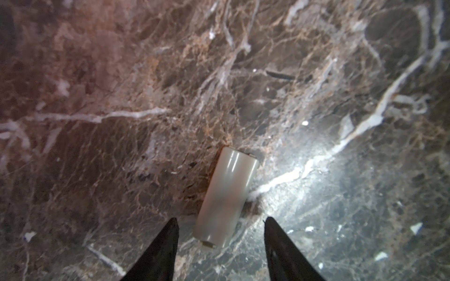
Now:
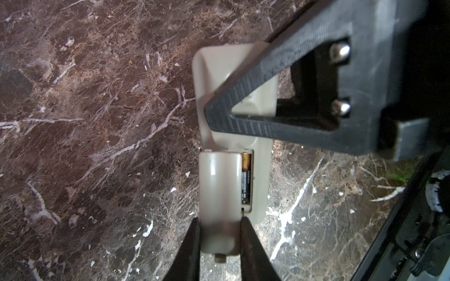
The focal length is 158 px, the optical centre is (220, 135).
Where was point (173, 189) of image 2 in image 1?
[382, 256]
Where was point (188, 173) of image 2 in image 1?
[418, 228]
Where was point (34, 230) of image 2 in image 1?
out of view
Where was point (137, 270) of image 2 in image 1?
out of view
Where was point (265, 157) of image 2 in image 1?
out of view
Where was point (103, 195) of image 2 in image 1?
[240, 267]
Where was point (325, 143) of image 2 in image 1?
moved
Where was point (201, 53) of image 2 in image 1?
moved
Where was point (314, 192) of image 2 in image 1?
out of view
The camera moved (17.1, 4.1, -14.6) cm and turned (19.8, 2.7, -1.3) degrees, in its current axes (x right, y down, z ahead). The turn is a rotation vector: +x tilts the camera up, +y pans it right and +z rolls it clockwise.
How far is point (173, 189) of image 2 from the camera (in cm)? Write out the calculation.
In image 1: (382, 256)
Lens distortion: small, but non-square pixels can throw off triangulation
Depth by eye ≈ 22.6 cm
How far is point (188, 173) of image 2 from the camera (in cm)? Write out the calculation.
In image 1: (418, 228)
Lens distortion: small, but non-square pixels can throw off triangulation
Depth by eye ≈ 23.0 cm
